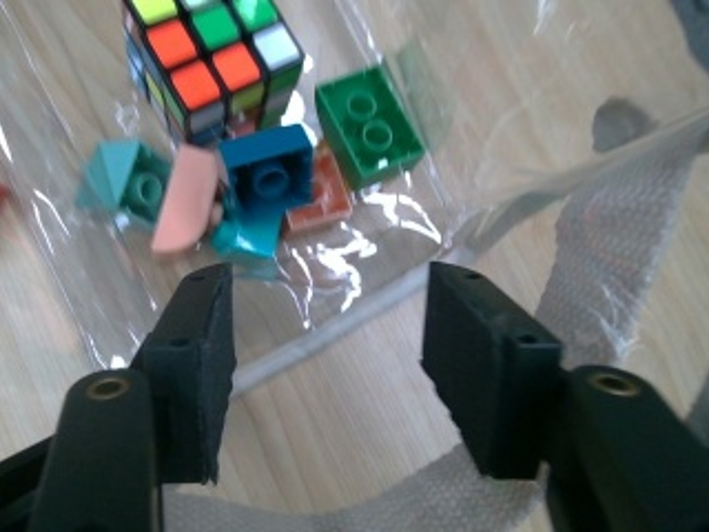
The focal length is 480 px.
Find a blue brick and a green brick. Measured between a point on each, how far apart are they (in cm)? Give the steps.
Blue brick: at (269, 171), depth: about 19.8 cm
Green brick: at (368, 123), depth: about 21.2 cm
Offset in the image plane: about 5.0 cm
Depth offset = 21.2 - 19.8 = 1.4 cm
Straight-line distance = sqrt(offset in the image plane^2 + depth offset^2) = sqrt(5.0^2 + 1.4^2) = 5.2 cm
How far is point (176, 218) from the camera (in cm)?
19.9
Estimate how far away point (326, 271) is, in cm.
24.1
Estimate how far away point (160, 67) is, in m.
0.181
